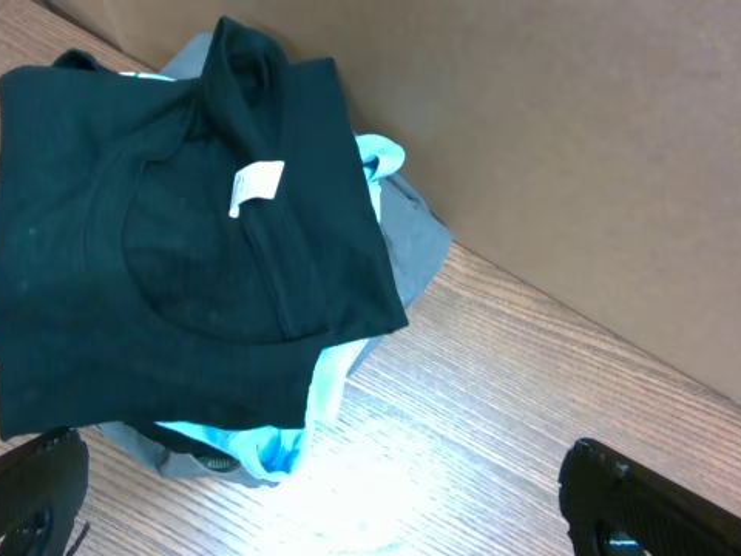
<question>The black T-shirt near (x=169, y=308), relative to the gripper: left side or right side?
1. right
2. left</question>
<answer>2</answer>
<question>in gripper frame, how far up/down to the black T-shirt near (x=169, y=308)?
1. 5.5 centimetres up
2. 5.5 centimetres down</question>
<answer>2</answer>
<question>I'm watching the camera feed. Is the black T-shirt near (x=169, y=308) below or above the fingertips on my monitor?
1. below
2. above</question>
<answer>2</answer>
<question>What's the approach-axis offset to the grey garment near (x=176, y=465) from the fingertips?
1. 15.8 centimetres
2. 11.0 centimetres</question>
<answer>1</answer>
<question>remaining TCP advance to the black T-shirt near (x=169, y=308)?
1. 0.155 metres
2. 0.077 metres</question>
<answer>1</answer>
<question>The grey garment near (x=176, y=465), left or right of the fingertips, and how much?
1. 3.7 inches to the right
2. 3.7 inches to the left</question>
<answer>2</answer>
